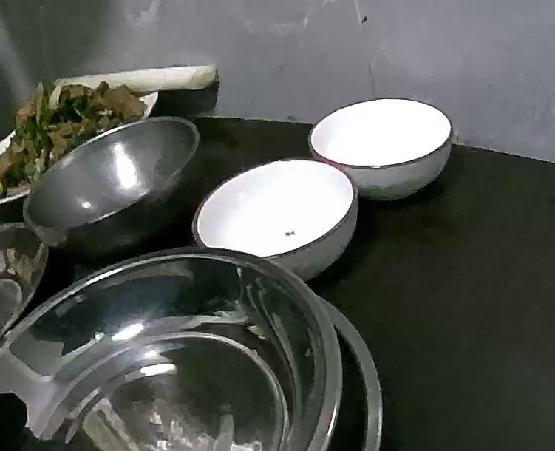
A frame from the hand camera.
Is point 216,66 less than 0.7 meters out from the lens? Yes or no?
Yes

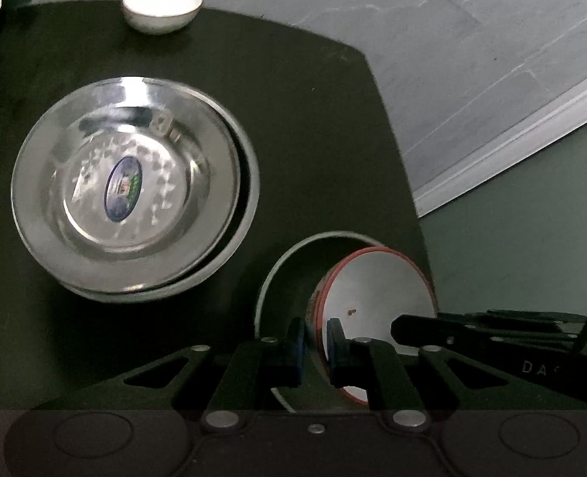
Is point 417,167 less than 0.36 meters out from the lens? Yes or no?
No

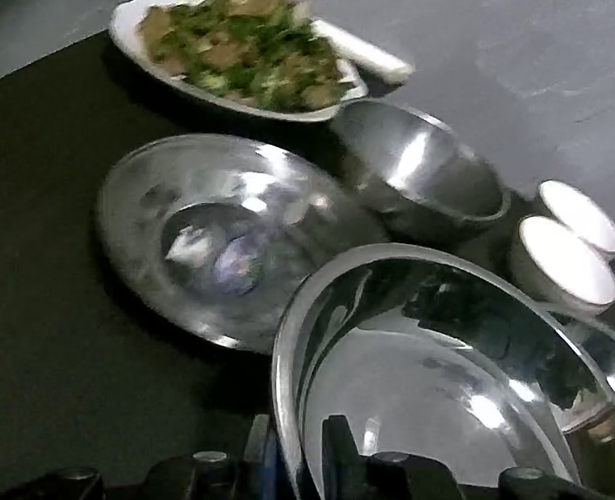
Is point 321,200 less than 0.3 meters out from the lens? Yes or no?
No

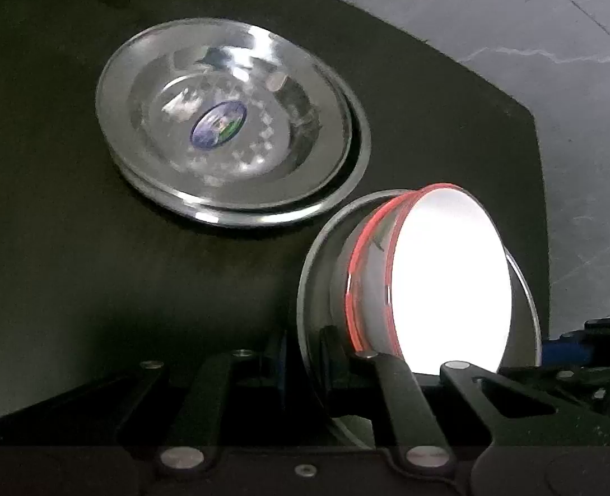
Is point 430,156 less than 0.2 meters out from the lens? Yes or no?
No

